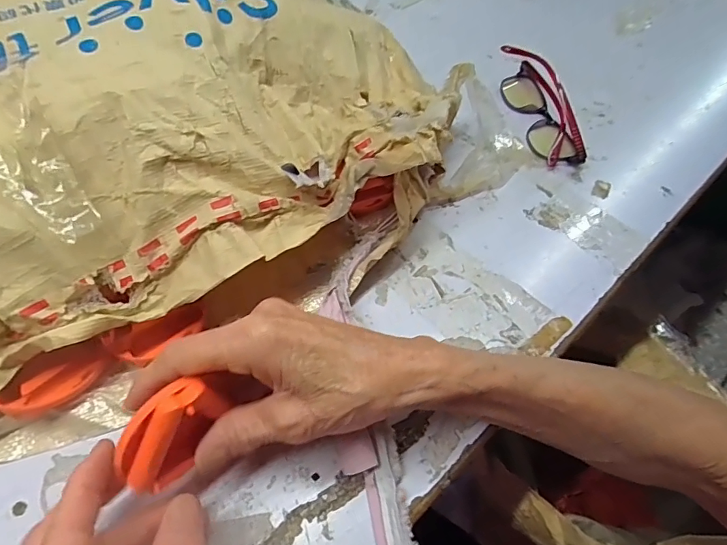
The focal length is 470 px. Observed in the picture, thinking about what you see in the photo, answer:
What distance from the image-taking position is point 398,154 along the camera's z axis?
0.935 feet

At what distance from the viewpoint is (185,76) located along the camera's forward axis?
26.9cm

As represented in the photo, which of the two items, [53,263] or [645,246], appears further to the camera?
[645,246]

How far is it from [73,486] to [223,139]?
0.614ft

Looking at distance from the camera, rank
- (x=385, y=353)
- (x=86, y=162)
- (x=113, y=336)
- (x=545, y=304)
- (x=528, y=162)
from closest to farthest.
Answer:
(x=385, y=353) < (x=86, y=162) < (x=113, y=336) < (x=545, y=304) < (x=528, y=162)

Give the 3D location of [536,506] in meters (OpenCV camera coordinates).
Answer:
(0.181, 0.245, 0.493)

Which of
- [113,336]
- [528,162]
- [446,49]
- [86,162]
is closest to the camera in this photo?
[86,162]

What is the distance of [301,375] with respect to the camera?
0.212 m

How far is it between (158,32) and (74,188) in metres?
0.103

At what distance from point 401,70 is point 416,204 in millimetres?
130

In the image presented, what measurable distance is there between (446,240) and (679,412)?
18.1 centimetres

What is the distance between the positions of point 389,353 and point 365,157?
0.136 metres

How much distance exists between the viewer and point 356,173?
30.6 cm

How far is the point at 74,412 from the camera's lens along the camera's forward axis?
27.4cm

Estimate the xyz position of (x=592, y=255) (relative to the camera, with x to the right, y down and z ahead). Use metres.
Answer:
(0.174, -0.013, 0.358)

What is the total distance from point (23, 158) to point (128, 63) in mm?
74

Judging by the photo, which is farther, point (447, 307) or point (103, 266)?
point (447, 307)

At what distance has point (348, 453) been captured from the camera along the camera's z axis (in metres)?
0.266

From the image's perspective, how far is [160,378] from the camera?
0.220 m

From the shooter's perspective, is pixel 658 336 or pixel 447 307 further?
pixel 658 336

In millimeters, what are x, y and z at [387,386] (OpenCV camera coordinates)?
(11, 53, 218)

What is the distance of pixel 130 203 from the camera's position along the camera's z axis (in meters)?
0.259

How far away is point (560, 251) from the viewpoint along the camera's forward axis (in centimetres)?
35.8
